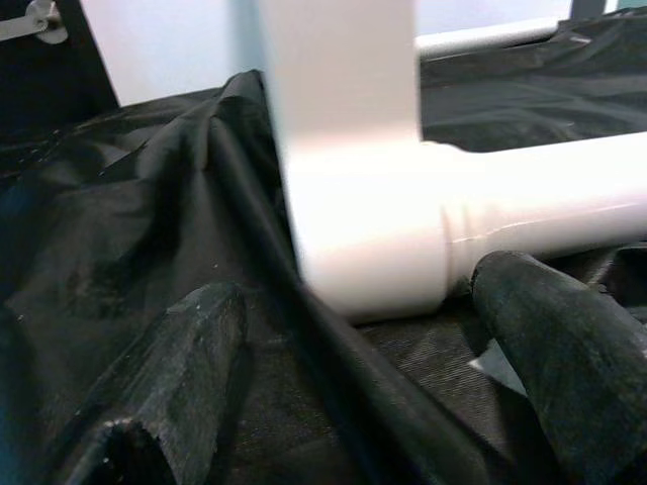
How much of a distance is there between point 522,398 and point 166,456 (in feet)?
0.236

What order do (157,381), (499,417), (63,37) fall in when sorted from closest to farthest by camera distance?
(157,381) < (499,417) < (63,37)

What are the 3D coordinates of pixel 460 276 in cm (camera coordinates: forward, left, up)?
(10.5, -3.4, -0.8)

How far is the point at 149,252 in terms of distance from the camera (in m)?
0.141

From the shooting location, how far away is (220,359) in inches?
3.27

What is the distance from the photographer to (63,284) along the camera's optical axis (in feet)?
0.415

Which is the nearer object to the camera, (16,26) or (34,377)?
(34,377)

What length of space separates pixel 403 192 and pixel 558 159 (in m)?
0.045

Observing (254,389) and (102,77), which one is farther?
(102,77)

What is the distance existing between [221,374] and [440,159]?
73mm

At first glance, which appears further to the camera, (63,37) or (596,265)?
(63,37)

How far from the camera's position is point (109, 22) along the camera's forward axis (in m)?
0.549

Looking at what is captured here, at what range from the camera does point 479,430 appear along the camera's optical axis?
3.34 inches

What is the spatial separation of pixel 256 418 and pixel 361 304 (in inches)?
1.45

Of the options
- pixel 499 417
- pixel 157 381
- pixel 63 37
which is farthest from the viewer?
pixel 63 37

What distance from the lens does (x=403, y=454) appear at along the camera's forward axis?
0.083 metres

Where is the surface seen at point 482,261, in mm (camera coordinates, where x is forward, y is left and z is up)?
(102, -38, -4)

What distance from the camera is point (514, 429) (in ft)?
0.273

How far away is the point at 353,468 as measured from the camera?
3.29 inches

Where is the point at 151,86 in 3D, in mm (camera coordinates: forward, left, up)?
(593, 263, 231)

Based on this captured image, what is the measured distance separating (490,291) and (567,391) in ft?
0.096

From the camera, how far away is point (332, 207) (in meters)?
0.099

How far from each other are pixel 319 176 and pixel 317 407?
0.181 ft
